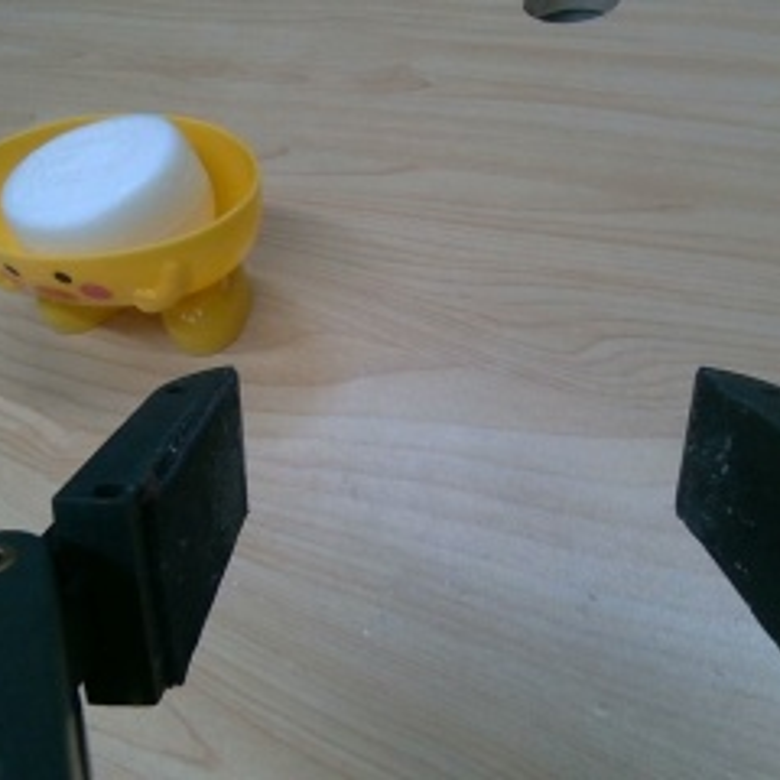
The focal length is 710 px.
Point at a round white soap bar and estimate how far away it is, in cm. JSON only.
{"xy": [105, 190], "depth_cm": 21.9}
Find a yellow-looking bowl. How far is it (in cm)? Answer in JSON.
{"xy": [173, 277], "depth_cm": 22.0}
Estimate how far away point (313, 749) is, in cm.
17.2
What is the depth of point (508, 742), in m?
0.166
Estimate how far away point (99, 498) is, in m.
0.068
